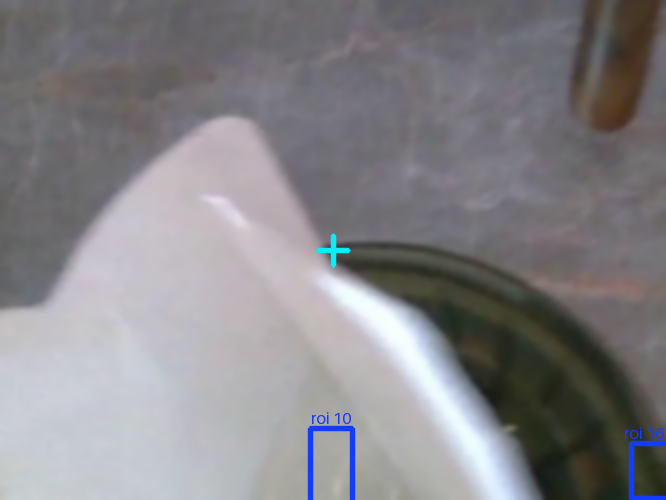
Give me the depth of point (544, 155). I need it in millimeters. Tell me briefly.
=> Its depth is about 316 mm.
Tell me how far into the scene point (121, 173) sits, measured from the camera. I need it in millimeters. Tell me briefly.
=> It's 356 mm away.
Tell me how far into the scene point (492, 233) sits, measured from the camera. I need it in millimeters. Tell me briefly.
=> Maybe 317 mm.
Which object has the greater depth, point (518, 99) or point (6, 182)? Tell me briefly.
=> My answer is point (6, 182).
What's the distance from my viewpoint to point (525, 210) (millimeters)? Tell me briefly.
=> Its depth is about 315 mm.
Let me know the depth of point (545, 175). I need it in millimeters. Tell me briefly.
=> Estimated at 315 mm.
